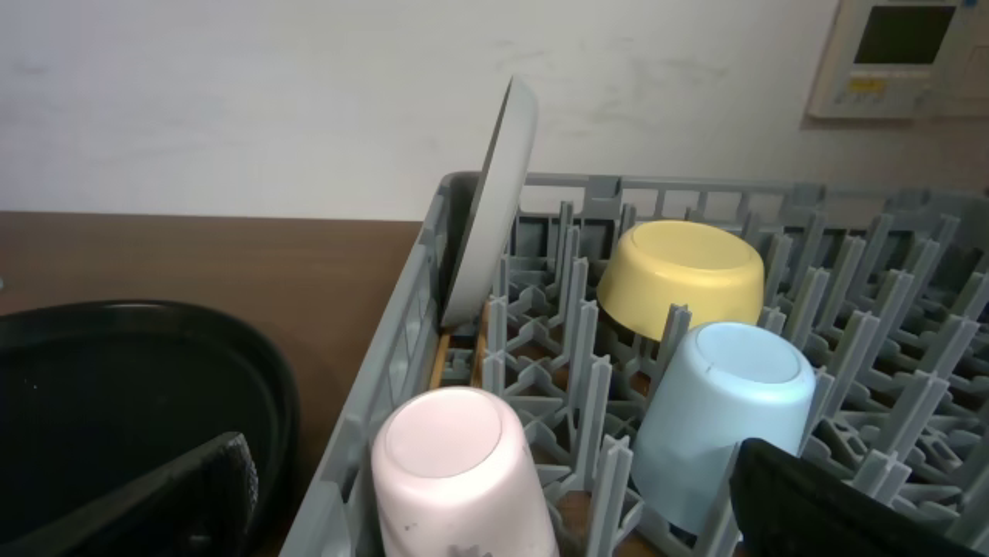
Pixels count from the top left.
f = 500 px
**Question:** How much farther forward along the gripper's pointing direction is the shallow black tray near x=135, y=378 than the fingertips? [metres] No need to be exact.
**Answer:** approx. 0.23 metres

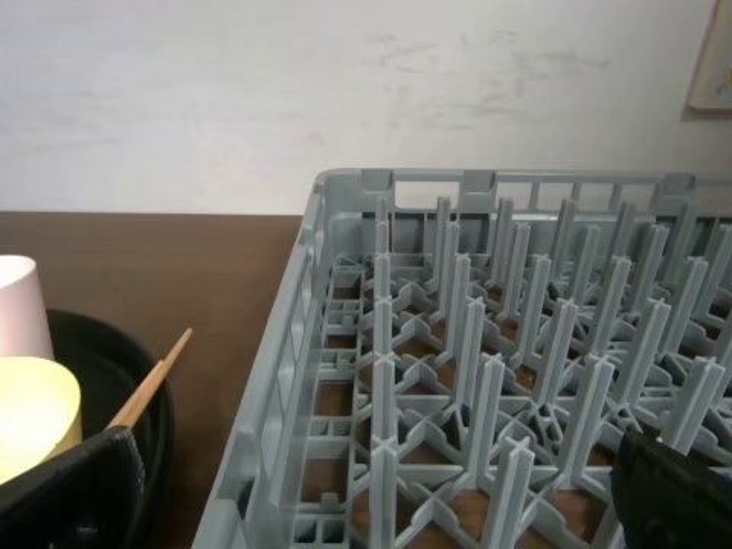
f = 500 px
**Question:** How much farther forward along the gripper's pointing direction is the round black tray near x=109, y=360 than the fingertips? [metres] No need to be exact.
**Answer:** approx. 0.24 metres

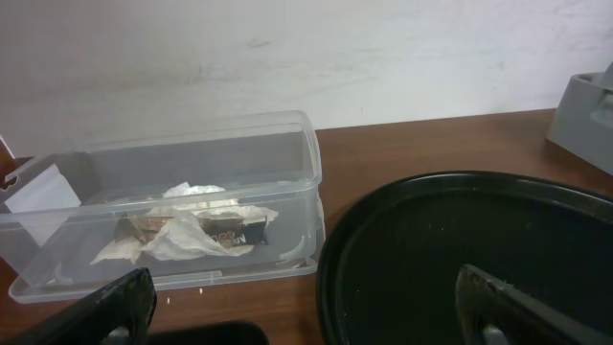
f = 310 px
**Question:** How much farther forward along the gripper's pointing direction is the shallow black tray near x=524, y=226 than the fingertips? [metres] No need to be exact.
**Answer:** approx. 0.21 metres

